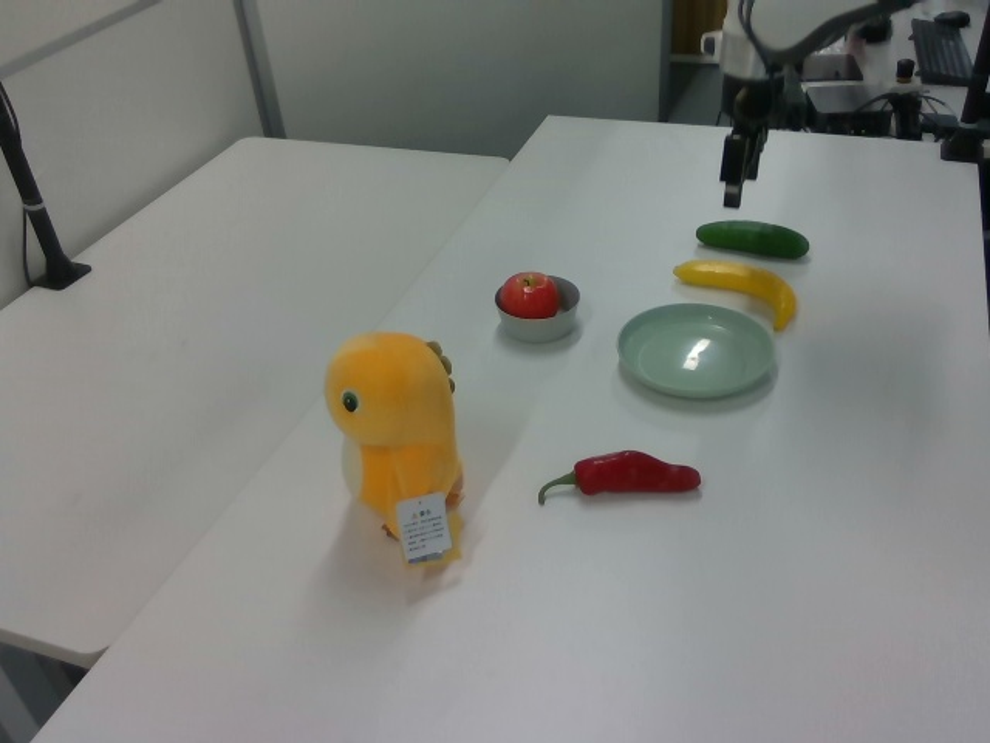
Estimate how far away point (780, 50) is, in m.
1.017
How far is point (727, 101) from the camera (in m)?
1.196
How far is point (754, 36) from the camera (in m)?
1.031
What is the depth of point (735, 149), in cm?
118.4
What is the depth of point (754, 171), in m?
1.309
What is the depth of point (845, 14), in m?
0.964
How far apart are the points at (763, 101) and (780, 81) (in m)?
0.032
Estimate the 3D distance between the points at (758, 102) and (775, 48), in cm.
15.9
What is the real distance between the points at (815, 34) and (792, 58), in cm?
3.9
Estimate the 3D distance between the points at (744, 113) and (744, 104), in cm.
1.2
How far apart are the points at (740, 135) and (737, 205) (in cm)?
9.7
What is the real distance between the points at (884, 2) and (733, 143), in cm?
27.2
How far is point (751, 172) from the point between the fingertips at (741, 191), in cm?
4.4
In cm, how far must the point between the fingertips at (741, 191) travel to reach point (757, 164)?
4.9
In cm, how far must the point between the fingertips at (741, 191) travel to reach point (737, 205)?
5.0
